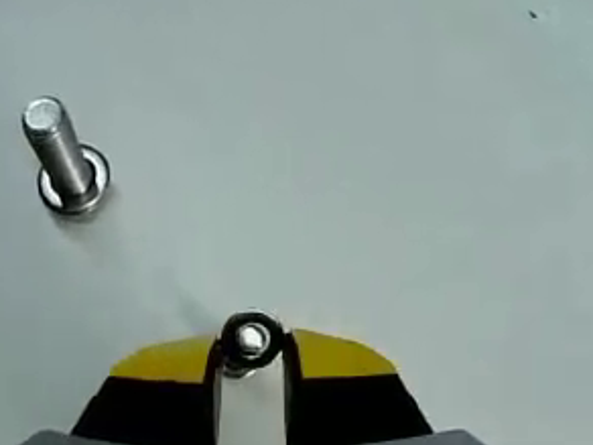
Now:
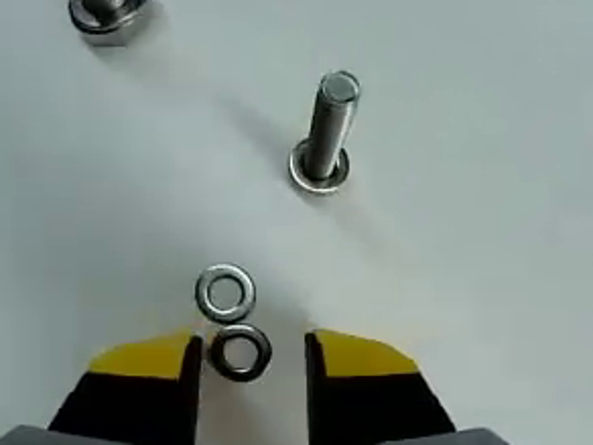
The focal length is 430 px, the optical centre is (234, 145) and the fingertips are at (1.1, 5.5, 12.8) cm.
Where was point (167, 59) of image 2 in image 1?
[118, 240]
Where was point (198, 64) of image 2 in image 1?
[147, 238]
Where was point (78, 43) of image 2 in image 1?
[42, 209]
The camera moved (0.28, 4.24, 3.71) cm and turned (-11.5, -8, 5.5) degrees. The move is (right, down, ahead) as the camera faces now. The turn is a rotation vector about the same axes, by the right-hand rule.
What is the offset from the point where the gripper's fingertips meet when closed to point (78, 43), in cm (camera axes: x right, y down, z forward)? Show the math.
In image 1: (42, 209)
Lens distortion: too large to triangulate
Depth by eye ≈ 17.5 cm
Right of the camera ≈ -6.8 cm
Down from the camera ≈ -4.5 cm
From the fingertips = (right, down, depth) - fingertips = (-6.8, -4.5, 17.5) - (1.1, 5.5, 12.8) = (-7.9, -10.0, 4.7) cm
Would the fingertips close on that exact spot? no
